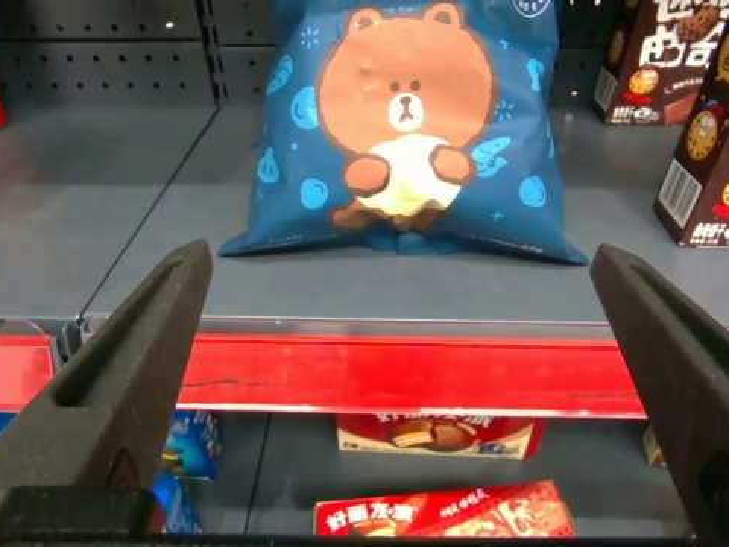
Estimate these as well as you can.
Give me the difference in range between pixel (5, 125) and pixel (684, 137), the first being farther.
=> Approx. 14.3cm
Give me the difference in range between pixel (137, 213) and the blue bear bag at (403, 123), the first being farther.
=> Approx. 8.5cm
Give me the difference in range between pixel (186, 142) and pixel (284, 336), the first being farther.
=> Approx. 15.5cm
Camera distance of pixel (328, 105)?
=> Approx. 23.9cm
